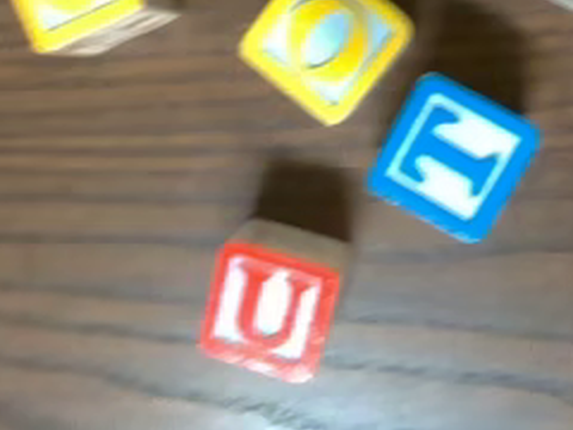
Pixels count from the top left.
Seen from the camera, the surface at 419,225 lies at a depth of 0.212 meters.
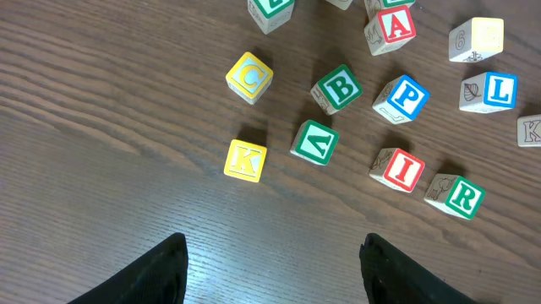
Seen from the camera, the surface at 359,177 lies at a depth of 0.263 meters.
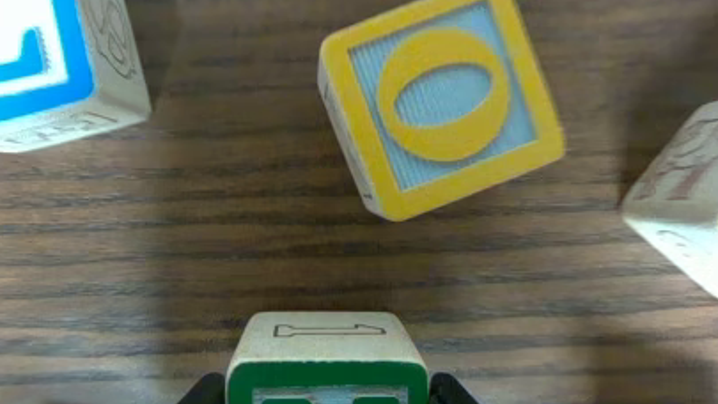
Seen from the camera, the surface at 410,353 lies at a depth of 0.089 meters.
